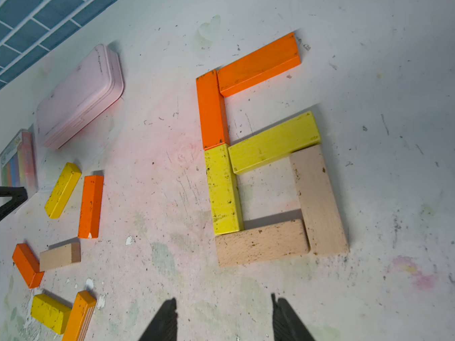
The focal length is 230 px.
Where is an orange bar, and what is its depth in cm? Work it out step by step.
Position in the image: (277, 57)
Edge pixels: (252, 53), (265, 80)
Apparent size = √((265 - 252)² + (80 - 53)²) = 30 px
Real size ≈ 3.2 cm
Depth = focal length × real size / apparent size = 230 × 3.2 / 30 = 24.5 cm
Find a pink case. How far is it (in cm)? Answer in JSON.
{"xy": [91, 87], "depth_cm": 35.5}
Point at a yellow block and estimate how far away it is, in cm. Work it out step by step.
Position in the image: (294, 135)
Edge pixels: (230, 160), (316, 126)
Apparent size = √((316 - 230)² + (160 - 126)²) = 92 px
Real size ≈ 8.8 cm
Depth = focal length × real size / apparent size = 230 × 8.8 / 92 = 22.0 cm
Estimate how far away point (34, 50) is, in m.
0.54
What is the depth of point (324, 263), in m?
0.20
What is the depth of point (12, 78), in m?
0.61
